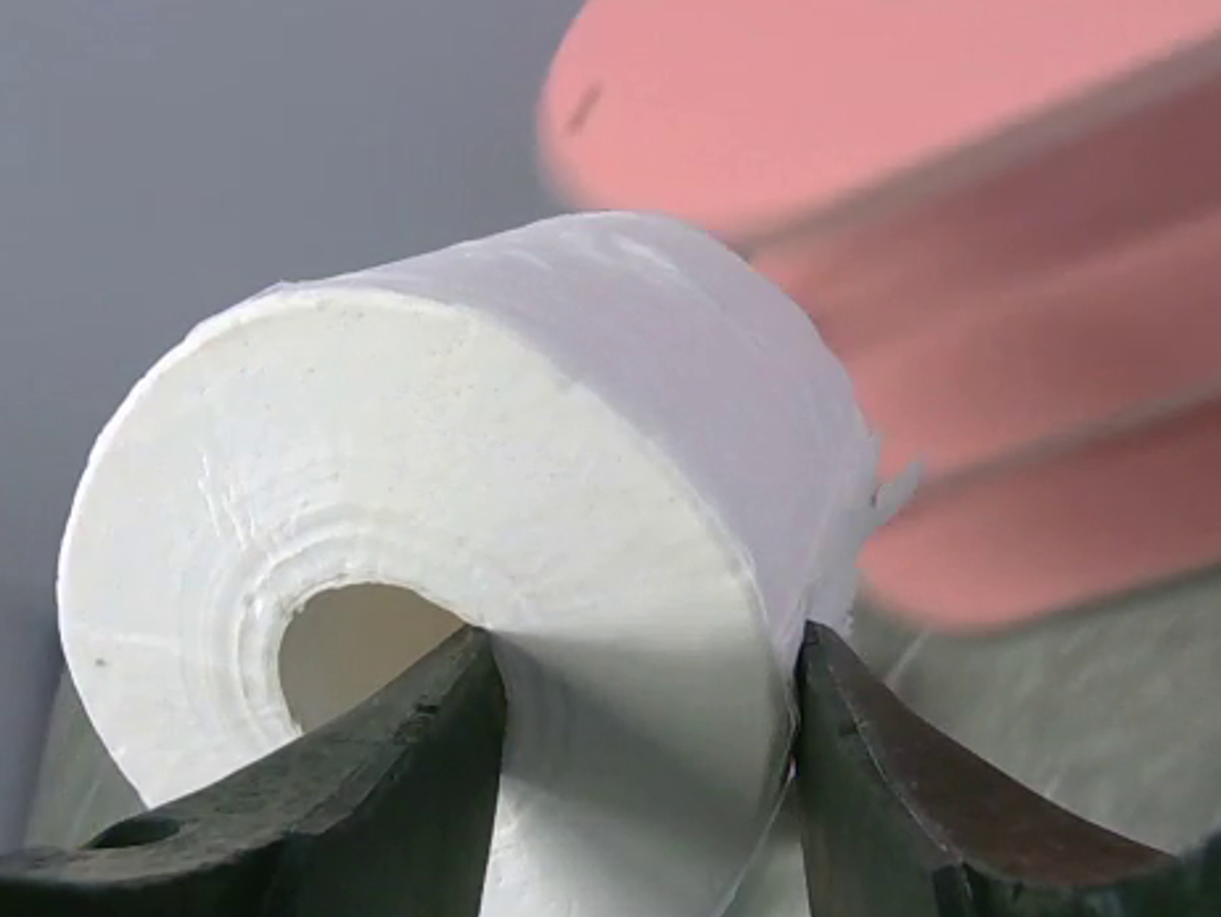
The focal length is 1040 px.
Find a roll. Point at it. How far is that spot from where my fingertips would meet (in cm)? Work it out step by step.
Where the fingertips would meet: at (646, 649), depth ≈ 14.9 cm
Roll: at (566, 434), depth ≈ 12.3 cm
Ahead = object depth - fingertip depth = 12.3 - 14.9 = -2.6 cm
Right of the fingertips ≈ -0.8 cm
Down from the fingertips ≈ -2.8 cm
Total distance = √(ahead² + right² + down²) = √((-2.6)² + (-0.8)² + (-2.8)²) = 3.9 cm
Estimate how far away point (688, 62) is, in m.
0.34
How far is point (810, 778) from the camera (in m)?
0.12
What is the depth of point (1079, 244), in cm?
44.9
